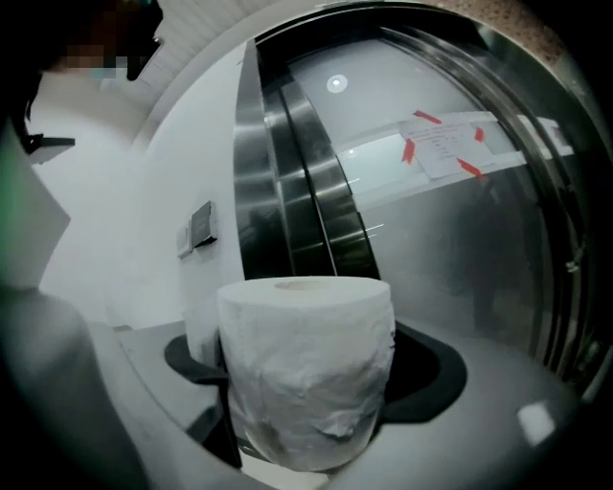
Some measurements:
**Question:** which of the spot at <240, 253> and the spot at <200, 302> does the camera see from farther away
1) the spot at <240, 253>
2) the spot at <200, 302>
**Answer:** 2

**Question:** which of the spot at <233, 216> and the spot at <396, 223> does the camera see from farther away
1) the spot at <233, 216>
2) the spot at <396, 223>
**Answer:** 2

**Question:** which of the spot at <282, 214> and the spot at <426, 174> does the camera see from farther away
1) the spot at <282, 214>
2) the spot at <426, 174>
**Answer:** 2

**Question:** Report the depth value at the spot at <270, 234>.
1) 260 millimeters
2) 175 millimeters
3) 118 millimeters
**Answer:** 2

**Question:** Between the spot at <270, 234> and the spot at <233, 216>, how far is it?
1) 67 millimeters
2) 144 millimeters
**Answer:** 2

